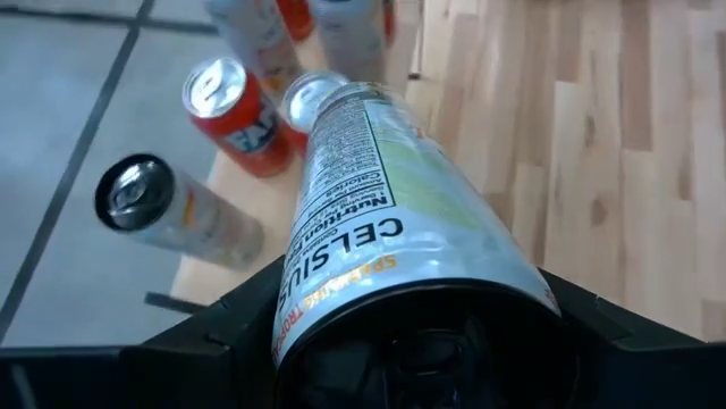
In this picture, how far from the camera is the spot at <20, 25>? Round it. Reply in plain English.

From the lens, the spot at <20, 25> is about 2.0 metres away.

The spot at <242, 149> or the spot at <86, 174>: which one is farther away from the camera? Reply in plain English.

Depth comparison of the spot at <242, 149> and the spot at <86, 174>: the farther is the spot at <86, 174>.

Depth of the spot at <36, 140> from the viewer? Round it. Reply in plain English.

Along the camera's viewing axis, the spot at <36, 140> is 1.7 metres out.

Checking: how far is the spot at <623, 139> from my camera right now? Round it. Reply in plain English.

From the look of it, the spot at <623, 139> is 0.5 metres from the camera.

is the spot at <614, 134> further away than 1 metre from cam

no

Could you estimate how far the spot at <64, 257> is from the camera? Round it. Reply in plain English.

From the look of it, the spot at <64, 257> is 1.5 metres from the camera.

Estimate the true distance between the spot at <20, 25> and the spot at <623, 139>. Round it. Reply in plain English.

From the spot at <20, 25> to the spot at <623, 139> it is 2.8 metres.

